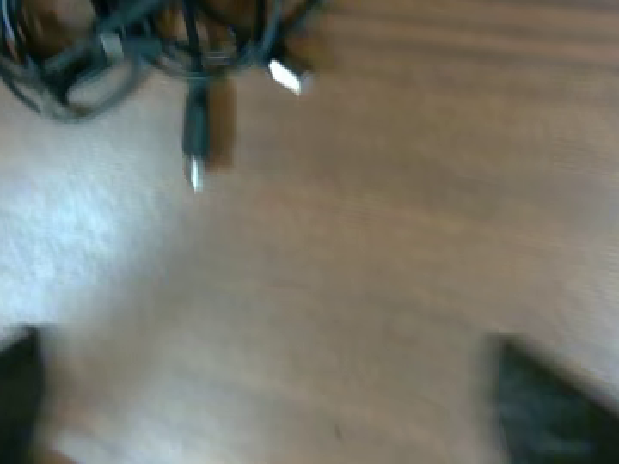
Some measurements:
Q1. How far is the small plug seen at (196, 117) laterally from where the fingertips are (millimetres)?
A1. 34 millimetres to the left.

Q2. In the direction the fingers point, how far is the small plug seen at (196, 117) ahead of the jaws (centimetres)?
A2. Still 15.2 centimetres.

